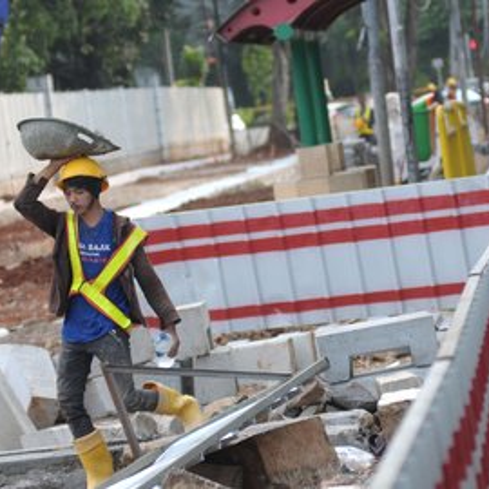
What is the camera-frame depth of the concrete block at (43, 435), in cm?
1089.8
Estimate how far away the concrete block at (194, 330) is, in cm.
1226.6
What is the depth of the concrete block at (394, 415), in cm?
1012.5
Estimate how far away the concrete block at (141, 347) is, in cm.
1252.3
